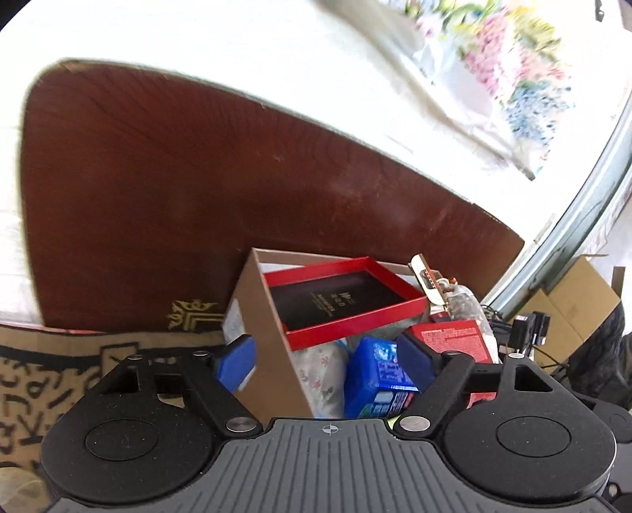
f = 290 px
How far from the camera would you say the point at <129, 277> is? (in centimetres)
22.9 cm.

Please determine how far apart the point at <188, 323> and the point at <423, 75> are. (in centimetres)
35.9 cm.

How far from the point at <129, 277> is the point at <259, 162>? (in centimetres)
15.9 cm.

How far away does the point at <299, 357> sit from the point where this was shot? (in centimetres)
21.7 cm.

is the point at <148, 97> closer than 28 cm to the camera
Yes.

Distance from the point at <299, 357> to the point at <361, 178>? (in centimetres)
17.4 cm.

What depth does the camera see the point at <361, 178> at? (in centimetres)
27.7 cm.

